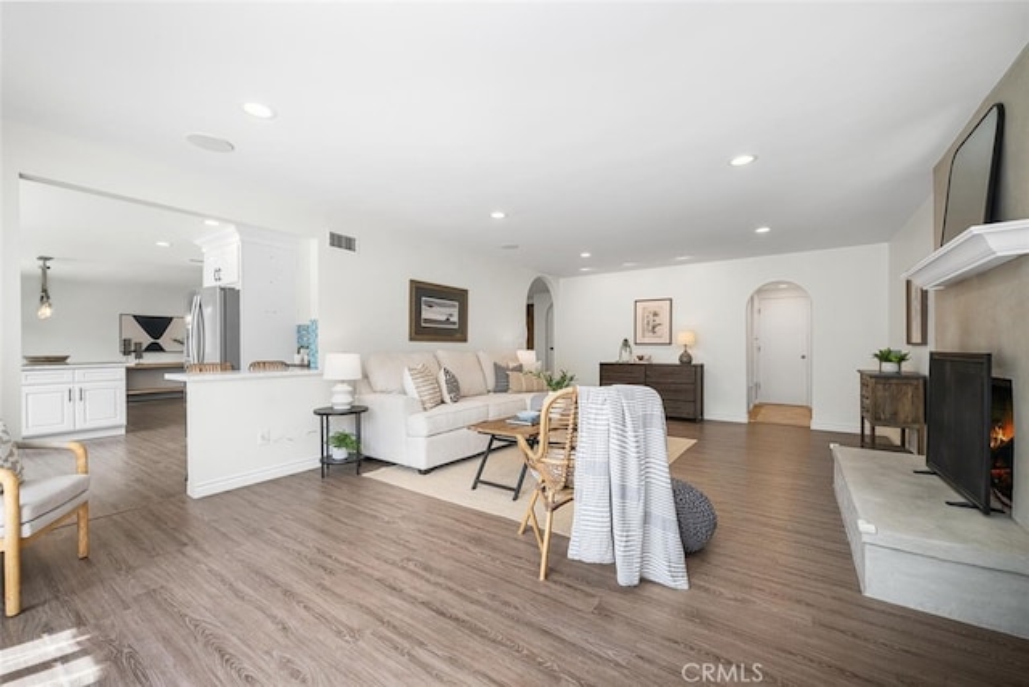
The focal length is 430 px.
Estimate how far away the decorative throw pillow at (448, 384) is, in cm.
454.3
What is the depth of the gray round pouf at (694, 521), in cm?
230.7
